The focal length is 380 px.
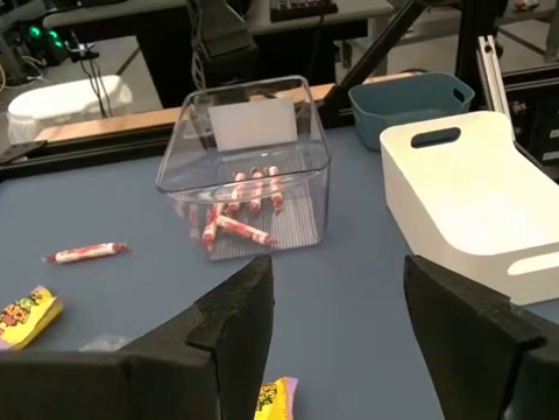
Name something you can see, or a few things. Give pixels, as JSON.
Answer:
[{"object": "clear tray", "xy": [246, 162]}]

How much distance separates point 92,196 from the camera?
1.744 feet

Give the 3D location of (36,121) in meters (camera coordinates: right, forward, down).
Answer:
(-0.914, 1.481, -0.332)

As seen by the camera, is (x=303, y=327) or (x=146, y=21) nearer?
(x=303, y=327)

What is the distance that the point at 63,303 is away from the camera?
0.382 m

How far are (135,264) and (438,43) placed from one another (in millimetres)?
2736

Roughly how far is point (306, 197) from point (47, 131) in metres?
0.607

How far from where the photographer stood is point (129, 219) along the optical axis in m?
0.476

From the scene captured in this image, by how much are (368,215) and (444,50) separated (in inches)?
99.26

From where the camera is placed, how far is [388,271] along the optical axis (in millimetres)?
349

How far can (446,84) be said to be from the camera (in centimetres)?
53.0

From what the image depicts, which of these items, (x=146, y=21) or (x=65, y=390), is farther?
(x=146, y=21)

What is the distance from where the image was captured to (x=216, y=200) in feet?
1.064

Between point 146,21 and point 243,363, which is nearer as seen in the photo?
point 243,363

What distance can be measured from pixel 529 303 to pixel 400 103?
0.349 m

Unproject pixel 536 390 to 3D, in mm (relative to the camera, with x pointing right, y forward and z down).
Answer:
(37, 51, 26)

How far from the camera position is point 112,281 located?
396mm

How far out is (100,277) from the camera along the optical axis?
0.405 m
